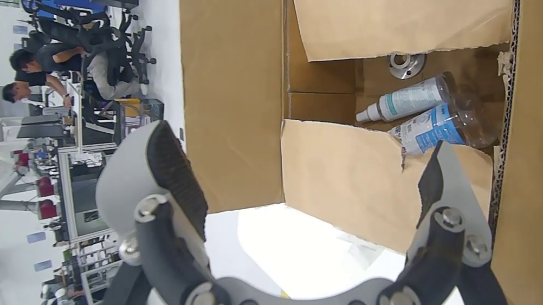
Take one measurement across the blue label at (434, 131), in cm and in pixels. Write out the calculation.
Actual size ≈ 4.4 cm
Opposite edges: (416, 140), (453, 123)
Apparent size = √((453 − 416)² + (140 − 123)²) = 41 px
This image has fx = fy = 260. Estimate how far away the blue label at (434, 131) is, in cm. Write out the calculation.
Depth = focal length × actual size / apparent size = 260 × 4.4 / 41 = 27.9 cm
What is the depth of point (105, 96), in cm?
273.5
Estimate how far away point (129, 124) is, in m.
2.587
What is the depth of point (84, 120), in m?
2.571
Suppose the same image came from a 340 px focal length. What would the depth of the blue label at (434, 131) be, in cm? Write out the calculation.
Depth = focal length × actual size / apparent size = 340 × 4.4 / 41 = 36.5 cm
